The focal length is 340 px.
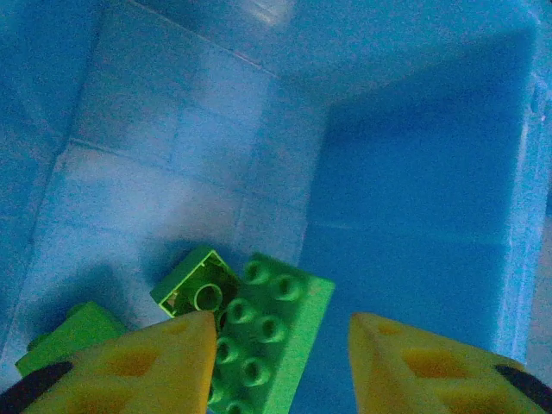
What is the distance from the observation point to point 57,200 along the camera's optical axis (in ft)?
0.439

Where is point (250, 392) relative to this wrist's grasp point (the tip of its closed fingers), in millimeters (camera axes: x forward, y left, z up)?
(29, 11, -34)

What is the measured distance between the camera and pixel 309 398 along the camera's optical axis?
0.532 feet

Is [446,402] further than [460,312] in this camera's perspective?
No

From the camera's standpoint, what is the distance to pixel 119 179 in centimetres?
14.6

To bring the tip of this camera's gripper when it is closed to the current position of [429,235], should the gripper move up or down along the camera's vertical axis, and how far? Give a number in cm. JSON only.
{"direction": "up", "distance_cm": 2.3}

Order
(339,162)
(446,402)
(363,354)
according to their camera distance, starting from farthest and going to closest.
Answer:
(339,162)
(363,354)
(446,402)

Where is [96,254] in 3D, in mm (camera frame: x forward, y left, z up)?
(142, 76, -21)

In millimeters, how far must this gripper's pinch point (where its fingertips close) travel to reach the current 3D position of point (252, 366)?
41

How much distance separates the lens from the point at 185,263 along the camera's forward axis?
0.497ft

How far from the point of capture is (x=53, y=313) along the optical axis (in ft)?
0.438

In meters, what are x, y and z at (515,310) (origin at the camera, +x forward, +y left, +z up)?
(0.109, -0.079, -0.034)

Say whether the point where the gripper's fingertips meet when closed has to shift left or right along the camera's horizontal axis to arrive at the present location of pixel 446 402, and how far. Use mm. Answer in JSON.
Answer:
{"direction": "right", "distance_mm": 28}

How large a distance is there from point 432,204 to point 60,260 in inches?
5.98

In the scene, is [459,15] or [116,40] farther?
[116,40]

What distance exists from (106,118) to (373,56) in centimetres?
12.0

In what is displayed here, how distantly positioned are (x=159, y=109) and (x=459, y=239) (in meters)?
0.137

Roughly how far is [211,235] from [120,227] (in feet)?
0.139

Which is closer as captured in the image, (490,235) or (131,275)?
(490,235)

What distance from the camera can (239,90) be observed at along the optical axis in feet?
0.568

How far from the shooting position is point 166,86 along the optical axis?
155 millimetres

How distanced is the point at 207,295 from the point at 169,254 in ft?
0.089

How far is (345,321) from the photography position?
0.517ft

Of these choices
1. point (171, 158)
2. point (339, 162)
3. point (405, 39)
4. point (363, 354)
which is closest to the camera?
point (363, 354)

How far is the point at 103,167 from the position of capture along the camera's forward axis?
143 mm

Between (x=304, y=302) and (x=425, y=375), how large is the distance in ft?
0.198

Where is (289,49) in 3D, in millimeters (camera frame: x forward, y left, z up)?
(157, -6, 74)
